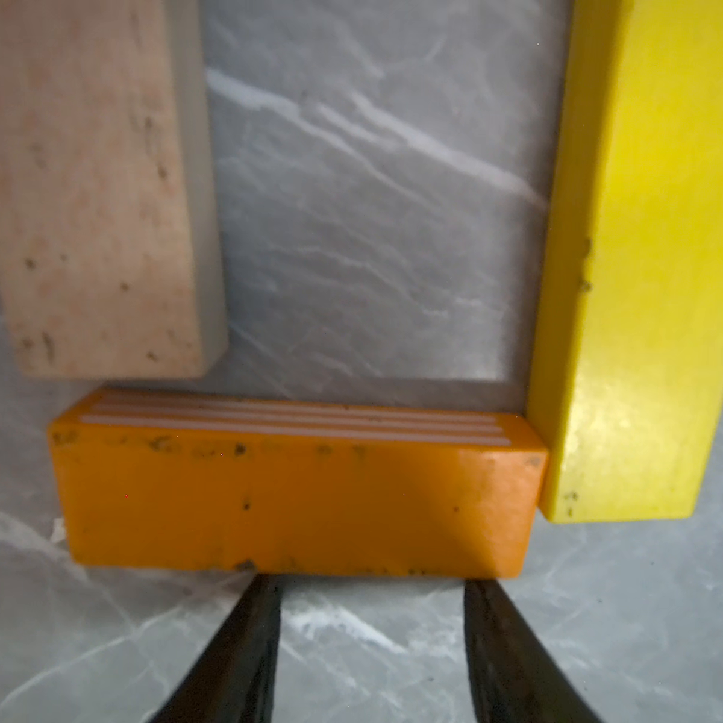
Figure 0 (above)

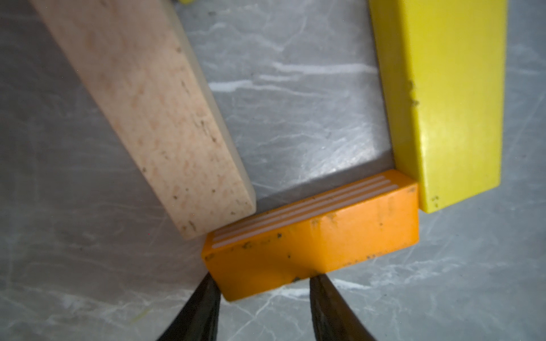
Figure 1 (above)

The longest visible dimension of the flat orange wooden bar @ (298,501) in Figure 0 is 85 millimetres.
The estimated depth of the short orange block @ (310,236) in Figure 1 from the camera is 75 millimetres.
